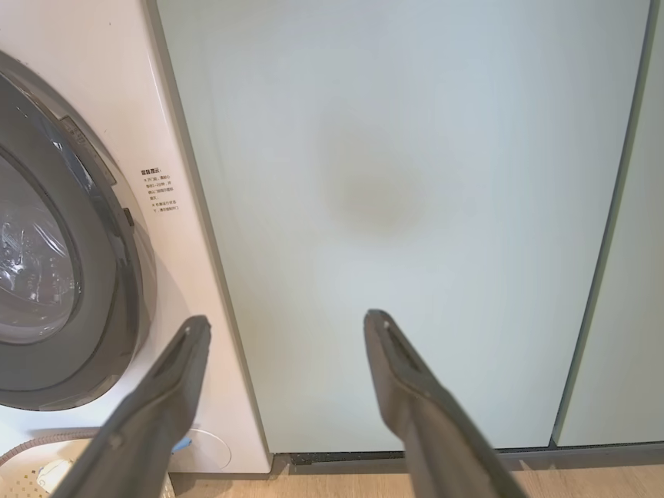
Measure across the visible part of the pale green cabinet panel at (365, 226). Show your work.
Real size: about 41.2 cm
Opposite edges: (213, 226), (605, 226)
Apparent size = 605 - 213 = 392 px
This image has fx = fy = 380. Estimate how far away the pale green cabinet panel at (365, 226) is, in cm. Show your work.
Distance from the camera = focal length * real size / apparent size = 380 * 41.2 / 392 = 39.9 cm
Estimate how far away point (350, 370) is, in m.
0.494
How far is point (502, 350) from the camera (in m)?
0.458
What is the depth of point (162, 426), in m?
0.077
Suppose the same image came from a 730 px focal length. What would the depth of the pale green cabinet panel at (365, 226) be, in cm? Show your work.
Distance from the camera = focal length * real size / apparent size = 730 * 41.2 / 392 = 76.7 cm
